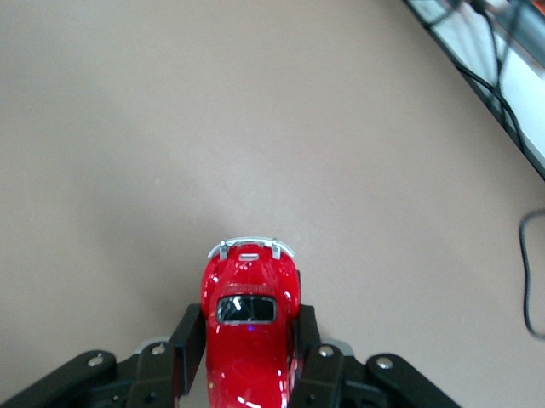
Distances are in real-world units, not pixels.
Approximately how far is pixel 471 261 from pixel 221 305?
1.016 feet

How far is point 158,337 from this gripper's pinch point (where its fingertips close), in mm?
174

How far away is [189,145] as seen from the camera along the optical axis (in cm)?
31.3

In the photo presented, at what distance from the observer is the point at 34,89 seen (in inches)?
11.76

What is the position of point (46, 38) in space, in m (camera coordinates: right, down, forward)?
(-0.212, -0.155, 0.303)

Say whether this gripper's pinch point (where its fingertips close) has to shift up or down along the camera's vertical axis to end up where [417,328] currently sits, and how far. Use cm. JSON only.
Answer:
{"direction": "down", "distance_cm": 6.4}

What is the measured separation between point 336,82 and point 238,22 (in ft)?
0.379

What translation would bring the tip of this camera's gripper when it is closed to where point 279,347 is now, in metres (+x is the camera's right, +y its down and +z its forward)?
(0.013, -0.004, -0.034)

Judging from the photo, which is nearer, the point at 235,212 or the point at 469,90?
the point at 235,212

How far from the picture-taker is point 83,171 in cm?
29.9

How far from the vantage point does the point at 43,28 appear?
30.4 cm

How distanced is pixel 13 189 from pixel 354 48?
1.160ft

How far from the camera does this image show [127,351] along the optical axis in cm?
29.3

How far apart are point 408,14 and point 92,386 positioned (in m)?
0.415

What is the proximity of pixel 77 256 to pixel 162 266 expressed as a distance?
7.4 centimetres

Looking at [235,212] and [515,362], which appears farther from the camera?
[515,362]

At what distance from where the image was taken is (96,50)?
12.14 inches

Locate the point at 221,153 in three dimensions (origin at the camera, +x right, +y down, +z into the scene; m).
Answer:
(-0.051, -0.050, 0.317)

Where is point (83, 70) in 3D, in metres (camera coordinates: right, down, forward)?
(-0.179, -0.126, 0.306)

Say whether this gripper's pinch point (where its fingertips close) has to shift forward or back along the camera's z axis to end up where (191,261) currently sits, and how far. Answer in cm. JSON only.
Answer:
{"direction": "forward", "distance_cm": 14.2}

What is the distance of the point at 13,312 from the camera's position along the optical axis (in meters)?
0.283

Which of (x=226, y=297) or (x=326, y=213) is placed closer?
(x=226, y=297)

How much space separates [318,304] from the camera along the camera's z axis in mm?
318

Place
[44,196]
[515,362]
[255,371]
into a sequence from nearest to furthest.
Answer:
[255,371] < [44,196] < [515,362]

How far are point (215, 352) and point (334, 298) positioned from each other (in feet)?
0.687

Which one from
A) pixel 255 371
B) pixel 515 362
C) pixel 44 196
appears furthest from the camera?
pixel 515 362

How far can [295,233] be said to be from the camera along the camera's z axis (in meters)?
0.320
